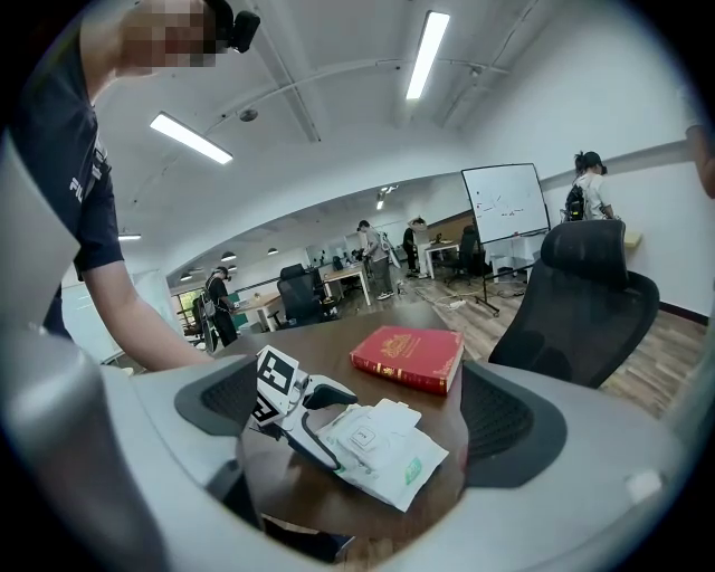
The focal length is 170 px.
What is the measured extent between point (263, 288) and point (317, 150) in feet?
9.75

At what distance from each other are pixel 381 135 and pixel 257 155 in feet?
8.32

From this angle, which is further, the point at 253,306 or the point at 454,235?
the point at 454,235

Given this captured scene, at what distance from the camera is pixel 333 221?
4771 mm

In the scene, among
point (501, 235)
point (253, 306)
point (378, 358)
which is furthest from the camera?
point (253, 306)

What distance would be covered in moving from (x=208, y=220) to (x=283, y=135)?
2.48 metres

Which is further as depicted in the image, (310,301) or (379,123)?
(379,123)

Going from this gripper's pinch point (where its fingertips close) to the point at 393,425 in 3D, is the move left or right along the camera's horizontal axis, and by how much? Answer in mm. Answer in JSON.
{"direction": "right", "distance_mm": 70}

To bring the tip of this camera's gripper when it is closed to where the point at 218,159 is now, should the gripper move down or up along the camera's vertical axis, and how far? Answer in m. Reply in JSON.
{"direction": "up", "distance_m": 1.732}

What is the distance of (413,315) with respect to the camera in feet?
2.30

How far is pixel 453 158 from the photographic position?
103.88 inches

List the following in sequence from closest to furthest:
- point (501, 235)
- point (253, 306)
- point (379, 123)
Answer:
point (501, 235), point (253, 306), point (379, 123)

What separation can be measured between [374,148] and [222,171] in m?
3.30

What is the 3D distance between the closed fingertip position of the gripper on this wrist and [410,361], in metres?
0.33

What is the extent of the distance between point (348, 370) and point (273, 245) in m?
5.21

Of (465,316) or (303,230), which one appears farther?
(303,230)

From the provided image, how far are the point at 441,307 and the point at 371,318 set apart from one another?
201.4cm

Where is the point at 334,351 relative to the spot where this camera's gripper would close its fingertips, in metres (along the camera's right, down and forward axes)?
(-0.075, 0.214, 0.487)

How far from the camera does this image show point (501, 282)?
247.4 cm

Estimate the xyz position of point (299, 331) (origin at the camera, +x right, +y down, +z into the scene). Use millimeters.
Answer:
(-313, 286, 881)

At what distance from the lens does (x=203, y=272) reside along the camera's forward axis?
494.1 centimetres

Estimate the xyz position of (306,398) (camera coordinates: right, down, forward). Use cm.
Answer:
(-8.6, 20.5, 24.9)

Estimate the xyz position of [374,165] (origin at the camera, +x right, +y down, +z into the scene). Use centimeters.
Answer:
(33.5, -210.1, 276.1)

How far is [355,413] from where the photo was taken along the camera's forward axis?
27.6 cm

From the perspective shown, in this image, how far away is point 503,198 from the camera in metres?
1.59

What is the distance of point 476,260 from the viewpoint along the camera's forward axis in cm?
297.1

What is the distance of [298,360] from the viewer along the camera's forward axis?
0.58 m
